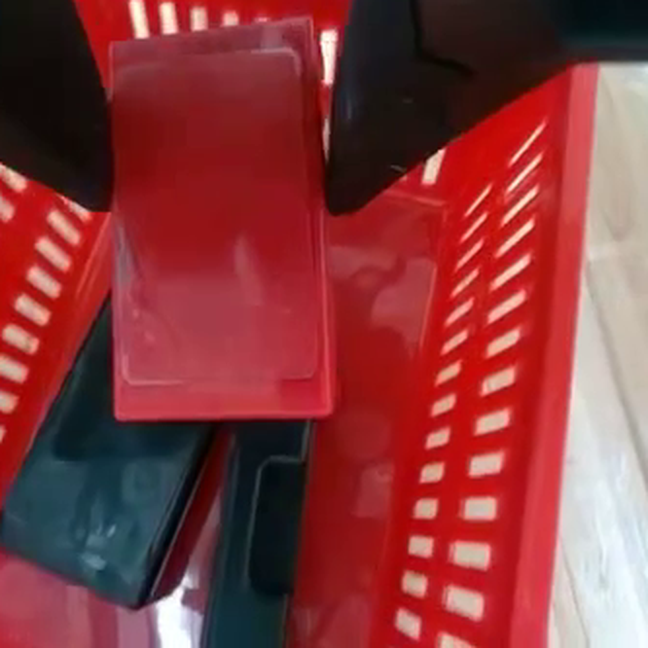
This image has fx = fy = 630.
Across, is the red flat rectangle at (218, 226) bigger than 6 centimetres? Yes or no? no
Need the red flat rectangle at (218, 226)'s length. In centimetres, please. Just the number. 6.1
